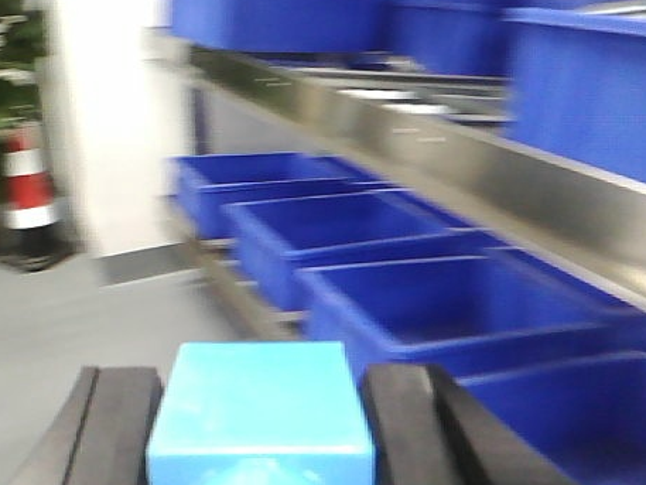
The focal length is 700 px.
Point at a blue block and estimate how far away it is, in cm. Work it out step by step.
Pixel: (262, 448)
Edges: (147, 465), (372, 465)
Span in the image = 372 - 147 = 225 px
Actual span ≈ 2.9 cm
Depth = focal length * actual span / span in the image = 700 * 2.9 / 225 = 9.0 cm
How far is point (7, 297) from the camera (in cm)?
241.6
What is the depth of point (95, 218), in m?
2.371
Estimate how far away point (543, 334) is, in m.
1.245
